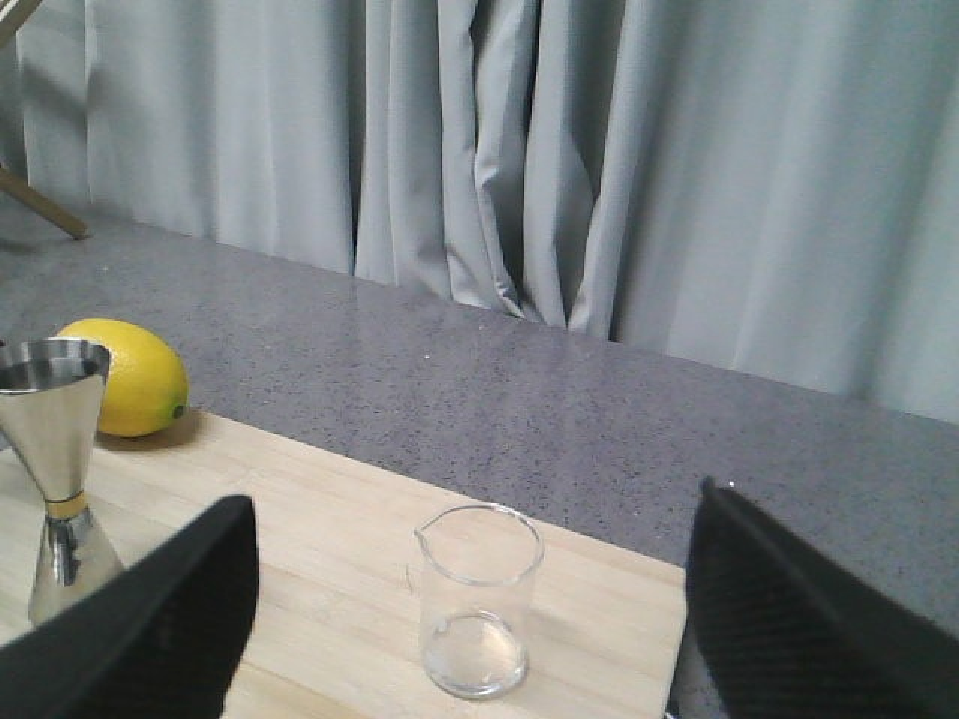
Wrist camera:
Prompt: From the camera's view, which side of the lemon, left or right, is nearer to the gripper?
1) left
2) right
Response: 2

Prompt: If the goal is to get the jigger nearer the photo's vertical midline, should I tap its right or left side?
1) right
2) left
Response: 2

